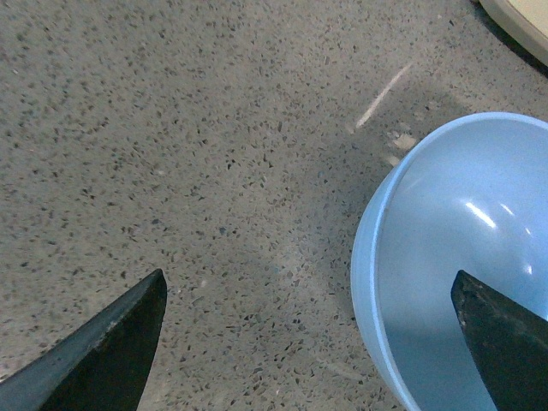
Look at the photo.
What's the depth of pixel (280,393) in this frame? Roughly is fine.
153 mm

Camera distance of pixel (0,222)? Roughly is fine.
137 mm

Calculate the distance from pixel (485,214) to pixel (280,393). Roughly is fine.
139 mm

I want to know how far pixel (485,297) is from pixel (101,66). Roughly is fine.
178 mm

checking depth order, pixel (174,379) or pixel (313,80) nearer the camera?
Pixel (174,379)

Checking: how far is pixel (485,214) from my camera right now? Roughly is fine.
182 mm

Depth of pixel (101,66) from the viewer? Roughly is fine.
159 mm

